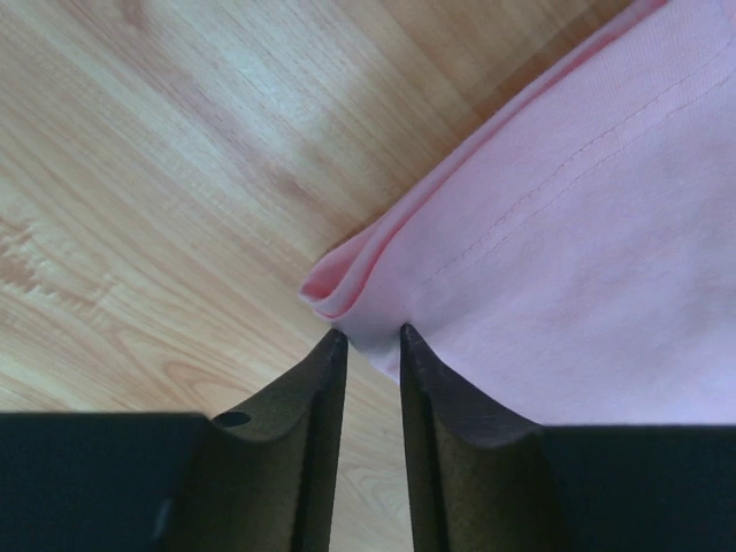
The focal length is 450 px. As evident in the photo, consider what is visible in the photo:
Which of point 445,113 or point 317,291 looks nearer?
point 445,113

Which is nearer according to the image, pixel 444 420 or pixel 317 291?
pixel 444 420

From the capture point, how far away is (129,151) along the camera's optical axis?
0.403ft

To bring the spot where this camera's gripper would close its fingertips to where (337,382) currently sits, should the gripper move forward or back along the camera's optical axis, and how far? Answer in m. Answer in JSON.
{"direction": "back", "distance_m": 0.025}

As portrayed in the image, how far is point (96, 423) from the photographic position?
3.4cm

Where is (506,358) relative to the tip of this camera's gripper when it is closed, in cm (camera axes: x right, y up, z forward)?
(4.6, -0.7, 0.6)

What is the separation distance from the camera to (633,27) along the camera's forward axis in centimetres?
10.5

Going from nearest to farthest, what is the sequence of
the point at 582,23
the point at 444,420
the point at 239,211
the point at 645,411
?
the point at 444,420
the point at 582,23
the point at 239,211
the point at 645,411

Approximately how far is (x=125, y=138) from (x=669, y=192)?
0.15 m

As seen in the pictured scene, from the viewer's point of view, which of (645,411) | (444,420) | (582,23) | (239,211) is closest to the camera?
(444,420)

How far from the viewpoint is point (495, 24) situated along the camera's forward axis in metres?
0.11

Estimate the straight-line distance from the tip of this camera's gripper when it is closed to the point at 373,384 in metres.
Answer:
0.02

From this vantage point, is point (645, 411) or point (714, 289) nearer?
point (714, 289)

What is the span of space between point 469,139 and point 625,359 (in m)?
0.10

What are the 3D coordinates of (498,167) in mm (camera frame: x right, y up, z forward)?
(33, 30, 120)

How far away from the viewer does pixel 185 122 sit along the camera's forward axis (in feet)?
0.39

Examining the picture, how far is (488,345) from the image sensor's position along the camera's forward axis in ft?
0.50

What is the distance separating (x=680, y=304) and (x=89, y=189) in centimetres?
18.4

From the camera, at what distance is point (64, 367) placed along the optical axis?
0.16m

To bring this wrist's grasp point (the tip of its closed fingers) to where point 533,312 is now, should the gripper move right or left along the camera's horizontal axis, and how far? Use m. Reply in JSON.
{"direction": "right", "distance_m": 0.052}

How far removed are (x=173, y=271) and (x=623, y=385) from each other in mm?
161

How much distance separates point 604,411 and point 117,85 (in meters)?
0.19

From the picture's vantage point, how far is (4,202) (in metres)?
0.13

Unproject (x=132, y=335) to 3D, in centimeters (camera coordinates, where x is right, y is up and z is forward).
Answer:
(-8.4, -1.9, 15.5)

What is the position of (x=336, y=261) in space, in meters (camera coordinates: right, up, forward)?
(-0.012, 0.005, 0.137)

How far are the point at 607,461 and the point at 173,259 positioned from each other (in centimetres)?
13.6

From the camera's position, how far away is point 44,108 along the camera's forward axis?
118 millimetres
